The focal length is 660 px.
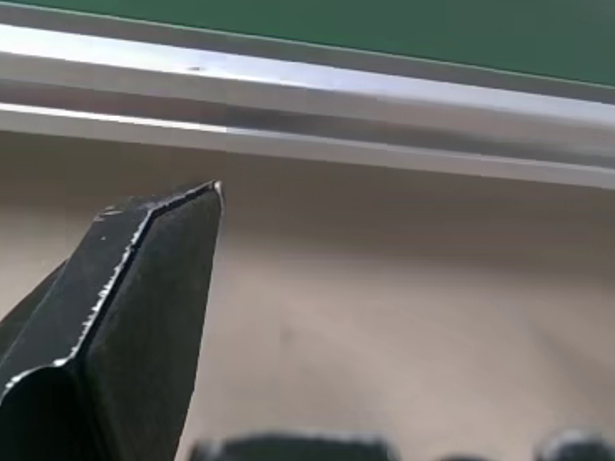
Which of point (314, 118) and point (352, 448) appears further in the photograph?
point (314, 118)

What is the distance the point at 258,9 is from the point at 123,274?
7.5 cm

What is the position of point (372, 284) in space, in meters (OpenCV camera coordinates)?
(0.015, 0.012, 0.151)

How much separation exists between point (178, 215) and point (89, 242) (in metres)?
0.013

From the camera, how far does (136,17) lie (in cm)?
12.1

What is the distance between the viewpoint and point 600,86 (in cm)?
13.7

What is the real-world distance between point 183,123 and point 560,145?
0.078 meters

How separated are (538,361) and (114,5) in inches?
4.46

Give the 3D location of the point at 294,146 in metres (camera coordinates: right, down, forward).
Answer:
(-0.002, -0.017, 0.132)

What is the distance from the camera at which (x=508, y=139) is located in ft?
0.438

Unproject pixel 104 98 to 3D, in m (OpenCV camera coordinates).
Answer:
(-0.037, -0.025, 0.125)

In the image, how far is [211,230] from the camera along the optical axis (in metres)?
0.100

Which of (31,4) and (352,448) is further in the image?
(31,4)

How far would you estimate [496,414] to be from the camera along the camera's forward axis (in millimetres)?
139

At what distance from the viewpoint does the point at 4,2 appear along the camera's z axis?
117mm

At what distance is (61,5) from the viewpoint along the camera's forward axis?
0.119m

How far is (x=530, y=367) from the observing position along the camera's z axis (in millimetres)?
144

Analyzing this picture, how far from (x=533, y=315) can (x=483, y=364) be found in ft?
0.056

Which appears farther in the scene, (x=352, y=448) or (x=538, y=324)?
(x=538, y=324)

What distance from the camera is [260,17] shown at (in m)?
0.126

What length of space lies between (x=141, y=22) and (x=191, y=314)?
0.196 feet
